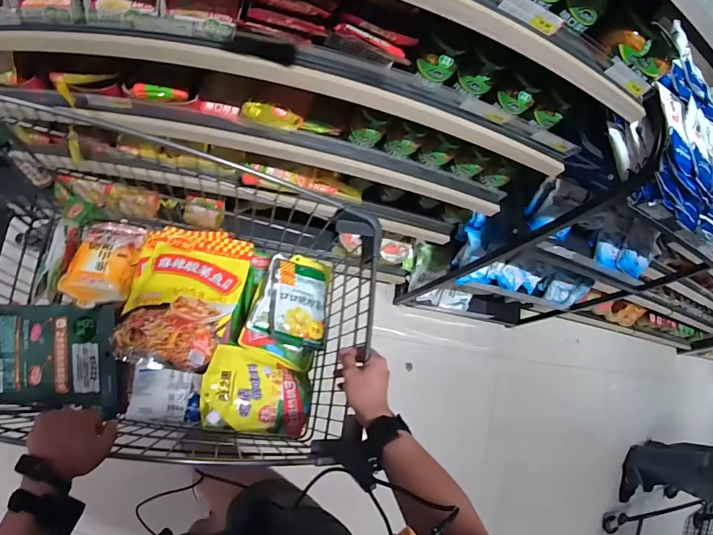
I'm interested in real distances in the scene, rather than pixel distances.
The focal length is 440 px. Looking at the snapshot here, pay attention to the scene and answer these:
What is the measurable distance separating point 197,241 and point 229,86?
0.958 feet

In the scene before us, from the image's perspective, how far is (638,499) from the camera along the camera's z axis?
5.531 feet

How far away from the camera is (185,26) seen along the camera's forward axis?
1.755ft

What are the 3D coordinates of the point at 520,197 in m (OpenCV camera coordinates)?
(0.385, -0.159, 0.953)

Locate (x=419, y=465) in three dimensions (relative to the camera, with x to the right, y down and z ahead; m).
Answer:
(0.075, 0.207, 0.430)

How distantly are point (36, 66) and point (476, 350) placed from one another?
147.2 centimetres

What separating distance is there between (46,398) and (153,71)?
61.2 centimetres

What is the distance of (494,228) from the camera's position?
1060 mm

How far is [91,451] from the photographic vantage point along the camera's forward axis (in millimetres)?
371

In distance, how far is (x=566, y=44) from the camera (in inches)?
21.46

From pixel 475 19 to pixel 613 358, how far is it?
1.743 m

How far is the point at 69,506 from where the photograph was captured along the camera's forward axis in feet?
1.080

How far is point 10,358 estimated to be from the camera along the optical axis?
543mm

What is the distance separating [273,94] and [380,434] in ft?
1.927

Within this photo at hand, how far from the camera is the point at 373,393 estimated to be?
1.733 feet

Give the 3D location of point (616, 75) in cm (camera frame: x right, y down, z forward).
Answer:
(42.7, -29.6, 55.1)

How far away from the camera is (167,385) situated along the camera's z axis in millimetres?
686
